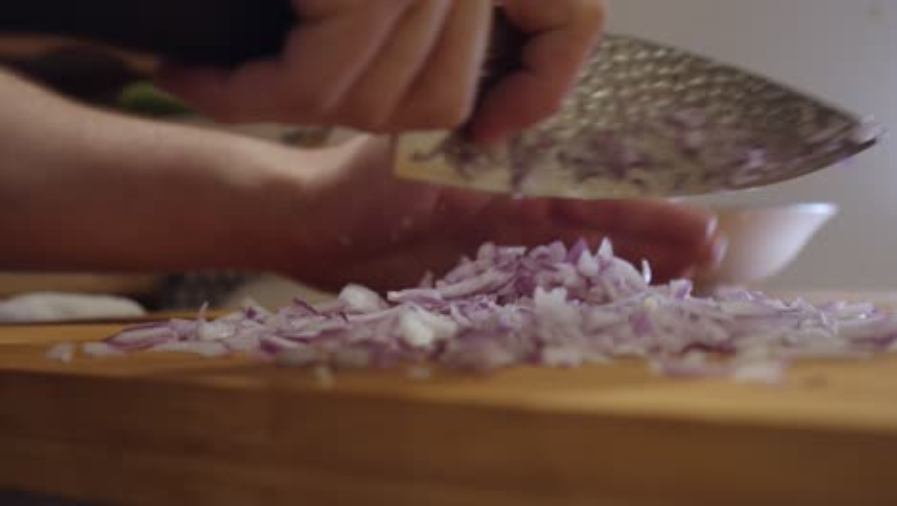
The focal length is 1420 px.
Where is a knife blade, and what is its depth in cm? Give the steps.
Location: (652, 135)
Edge pixels: (395, 154), (871, 119)
Span in the image = √((871 - 395)² + (154 - 119)²) = 477 px
Physical span ≈ 18.5 cm
Depth = focal length · physical span / span in the image = 1420 · 18.5 / 477 = 55.1 cm
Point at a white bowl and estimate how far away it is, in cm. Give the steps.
Location: (763, 240)
Edge pixels: (696, 276), (832, 204)
Span in the image = √((832 - 696)² + (276 - 204)²) = 154 px
Physical span ≈ 7.1 cm
Depth = focal length · physical span / span in the image = 1420 · 7.1 / 154 = 65.5 cm
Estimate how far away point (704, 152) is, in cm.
55.0
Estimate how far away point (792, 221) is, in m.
0.654
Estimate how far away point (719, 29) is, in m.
0.840
